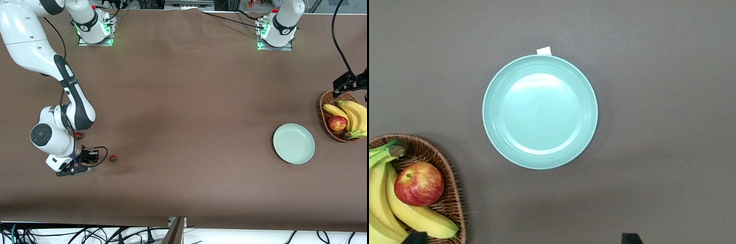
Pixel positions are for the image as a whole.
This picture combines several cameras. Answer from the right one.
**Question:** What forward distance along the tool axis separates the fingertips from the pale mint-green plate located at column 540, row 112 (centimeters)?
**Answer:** 41.7 centimeters

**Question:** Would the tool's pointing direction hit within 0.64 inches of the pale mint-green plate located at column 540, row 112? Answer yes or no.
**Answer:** no

